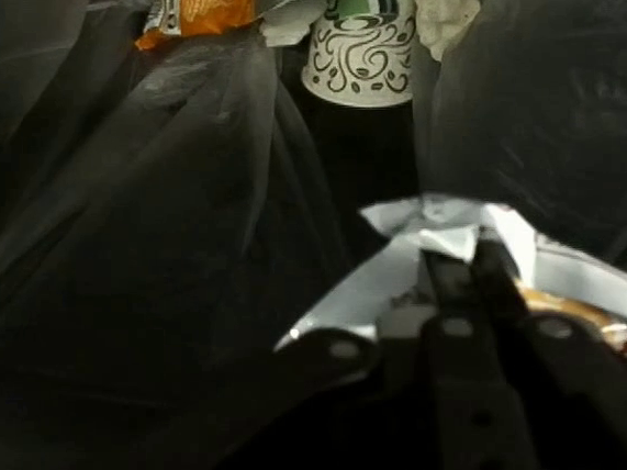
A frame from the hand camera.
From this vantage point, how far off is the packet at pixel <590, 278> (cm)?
The packet at pixel <590, 278> sits about 17.1 centimeters away.

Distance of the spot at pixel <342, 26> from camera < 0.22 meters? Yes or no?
no

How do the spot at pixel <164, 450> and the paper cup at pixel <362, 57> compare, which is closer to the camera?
The spot at pixel <164, 450> is nearer.

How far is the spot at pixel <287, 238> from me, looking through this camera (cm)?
The spot at pixel <287, 238> sits about 51.5 centimeters away.

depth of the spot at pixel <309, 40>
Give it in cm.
The spot at pixel <309, 40> sits about 53.9 centimeters away.

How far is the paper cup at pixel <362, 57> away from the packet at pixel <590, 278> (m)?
Around 0.374 meters, point to point.

